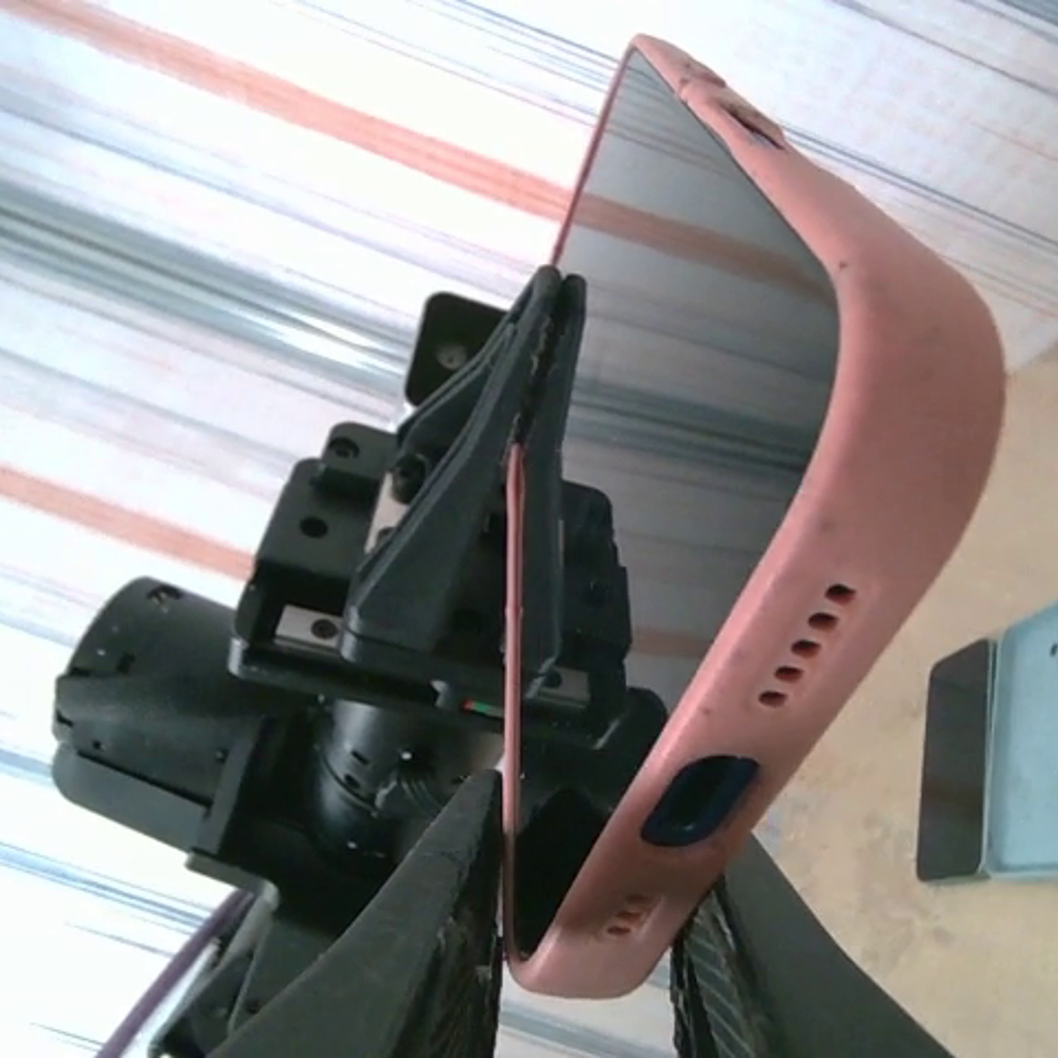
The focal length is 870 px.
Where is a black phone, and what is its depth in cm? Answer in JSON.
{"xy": [959, 682], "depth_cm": 56.2}
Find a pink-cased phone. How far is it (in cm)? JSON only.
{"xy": [871, 527], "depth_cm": 5.0}
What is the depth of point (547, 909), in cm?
7.9
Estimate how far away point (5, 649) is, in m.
0.773
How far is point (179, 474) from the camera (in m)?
0.846
